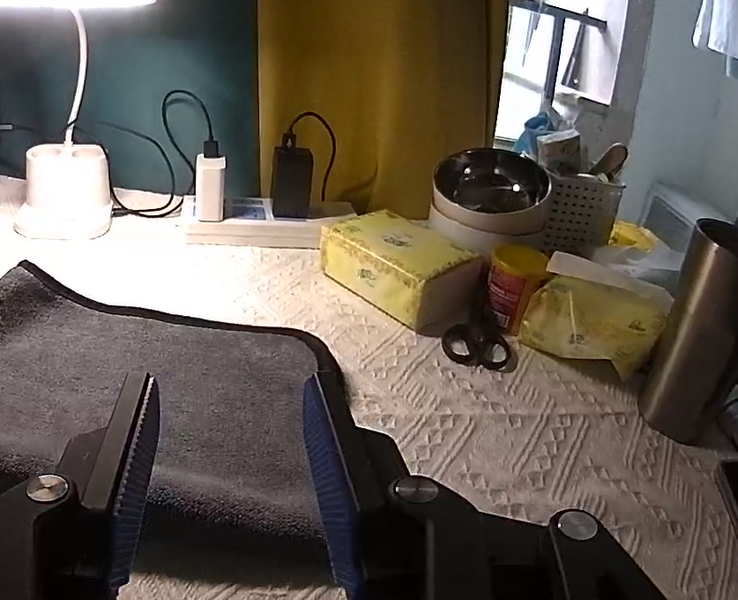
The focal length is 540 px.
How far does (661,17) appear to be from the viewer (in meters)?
1.856

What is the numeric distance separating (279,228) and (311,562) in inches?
14.20

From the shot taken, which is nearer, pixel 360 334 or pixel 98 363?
pixel 98 363

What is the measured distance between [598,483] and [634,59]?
222.2 centimetres

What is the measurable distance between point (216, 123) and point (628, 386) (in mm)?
486

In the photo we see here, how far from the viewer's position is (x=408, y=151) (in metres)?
0.572

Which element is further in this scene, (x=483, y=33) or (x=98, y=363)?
(x=483, y=33)

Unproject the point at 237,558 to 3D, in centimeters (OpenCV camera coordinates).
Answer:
(-5.8, 13.1, 24.5)

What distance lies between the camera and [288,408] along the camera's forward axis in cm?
33.5

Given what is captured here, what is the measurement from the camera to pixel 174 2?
1.528 feet

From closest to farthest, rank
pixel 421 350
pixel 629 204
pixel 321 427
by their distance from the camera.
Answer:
pixel 321 427 < pixel 421 350 < pixel 629 204

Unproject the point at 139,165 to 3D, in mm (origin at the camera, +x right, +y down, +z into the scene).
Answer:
(-254, -151, 556)

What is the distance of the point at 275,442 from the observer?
30.9 centimetres

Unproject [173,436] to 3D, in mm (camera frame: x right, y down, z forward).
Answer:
(-110, 81, 295)

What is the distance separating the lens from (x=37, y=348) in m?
0.324

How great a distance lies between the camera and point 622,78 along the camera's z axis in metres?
2.017

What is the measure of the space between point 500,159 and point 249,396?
14.26 inches

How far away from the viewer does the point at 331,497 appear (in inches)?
3.57

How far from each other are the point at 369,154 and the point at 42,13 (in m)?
0.404

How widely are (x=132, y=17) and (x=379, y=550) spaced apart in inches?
22.05

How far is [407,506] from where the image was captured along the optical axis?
81mm

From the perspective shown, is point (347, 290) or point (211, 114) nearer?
point (347, 290)

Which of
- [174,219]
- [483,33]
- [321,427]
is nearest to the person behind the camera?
[321,427]
